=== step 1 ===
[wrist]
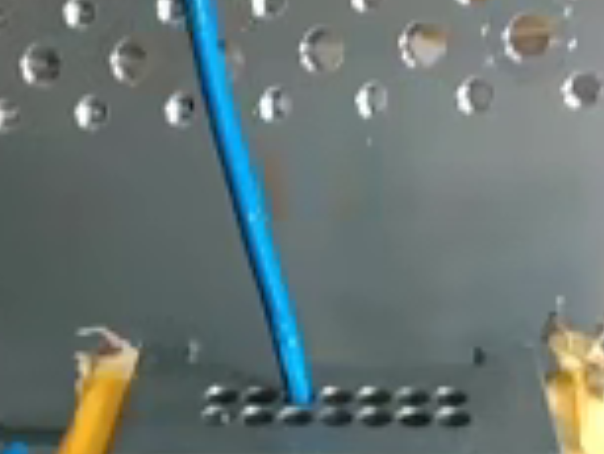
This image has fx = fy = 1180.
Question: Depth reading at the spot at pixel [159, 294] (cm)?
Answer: 27.5

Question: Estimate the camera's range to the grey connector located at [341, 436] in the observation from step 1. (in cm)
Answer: 10.8

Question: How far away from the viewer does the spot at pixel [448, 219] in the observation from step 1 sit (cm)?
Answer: 25.5

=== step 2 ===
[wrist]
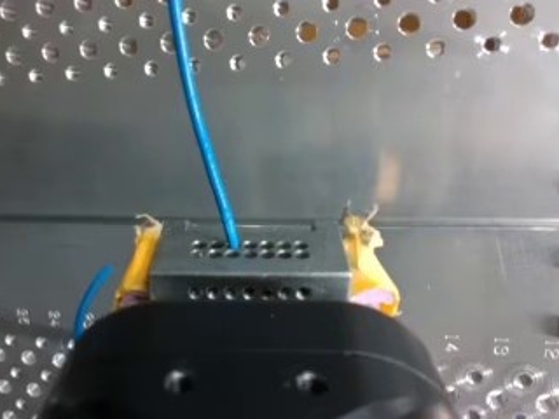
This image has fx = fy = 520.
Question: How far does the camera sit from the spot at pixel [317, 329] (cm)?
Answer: 8.3

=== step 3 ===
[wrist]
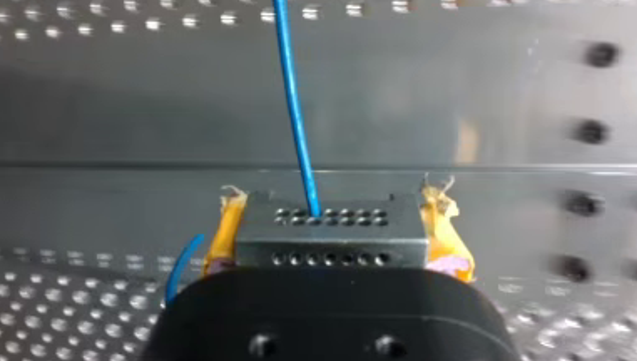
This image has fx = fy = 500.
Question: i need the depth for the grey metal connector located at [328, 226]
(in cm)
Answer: 11.1

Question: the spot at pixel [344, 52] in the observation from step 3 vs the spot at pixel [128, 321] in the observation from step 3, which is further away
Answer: spot at pixel [128, 321] in the observation from step 3

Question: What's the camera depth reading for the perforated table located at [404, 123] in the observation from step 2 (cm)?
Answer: 23.8

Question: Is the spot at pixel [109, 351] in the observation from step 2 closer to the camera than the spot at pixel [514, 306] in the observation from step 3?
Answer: Yes

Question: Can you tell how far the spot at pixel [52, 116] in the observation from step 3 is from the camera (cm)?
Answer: 30.4

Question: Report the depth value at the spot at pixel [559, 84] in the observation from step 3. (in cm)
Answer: 22.2

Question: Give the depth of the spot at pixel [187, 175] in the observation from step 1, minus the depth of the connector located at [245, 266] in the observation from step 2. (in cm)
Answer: 16.1

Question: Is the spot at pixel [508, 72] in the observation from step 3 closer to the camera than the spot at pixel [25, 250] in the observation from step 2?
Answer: Yes

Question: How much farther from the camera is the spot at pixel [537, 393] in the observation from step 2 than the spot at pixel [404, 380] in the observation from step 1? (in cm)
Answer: 13.3

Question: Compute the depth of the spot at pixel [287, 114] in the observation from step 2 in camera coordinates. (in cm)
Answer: 24.8

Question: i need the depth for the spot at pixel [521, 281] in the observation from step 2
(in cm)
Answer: 24.1

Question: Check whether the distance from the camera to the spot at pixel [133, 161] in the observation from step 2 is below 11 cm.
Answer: No

